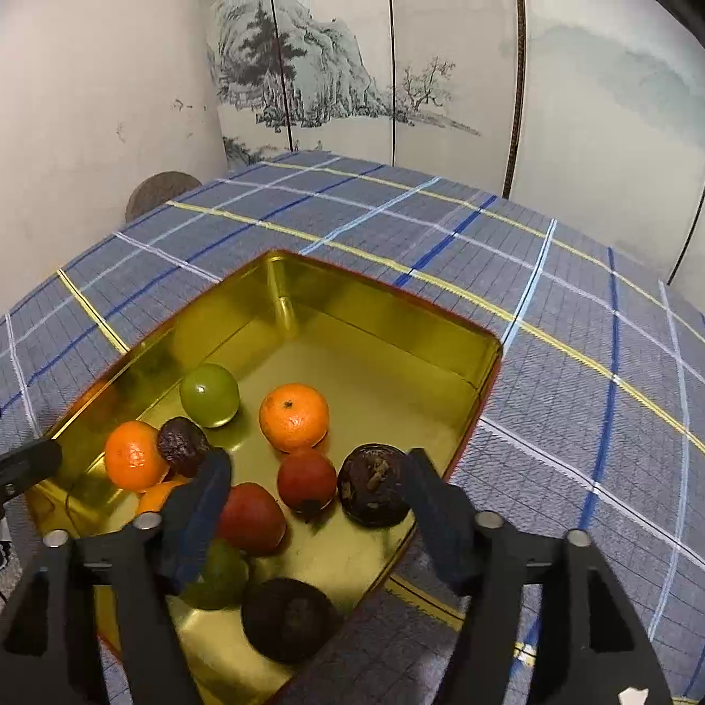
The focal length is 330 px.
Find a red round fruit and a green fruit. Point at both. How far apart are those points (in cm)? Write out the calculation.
Red round fruit: pixel (253, 525), depth ≈ 13.4 cm
Green fruit: pixel (208, 390), depth ≈ 17.6 cm
Gap in the image plane ≈ 6.5 cm
Depth gap = 17.6 - 13.4 = 4.2 cm
Straight-line distance = sqrt(gap in the image plane^2 + depth gap^2) = sqrt(6.5^2 + 4.2^2) = 7.7 cm
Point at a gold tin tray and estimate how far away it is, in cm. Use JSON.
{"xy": [404, 373], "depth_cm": 21.2}
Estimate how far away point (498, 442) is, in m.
0.175
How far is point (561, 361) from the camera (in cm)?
20.9
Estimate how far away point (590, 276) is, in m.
0.283
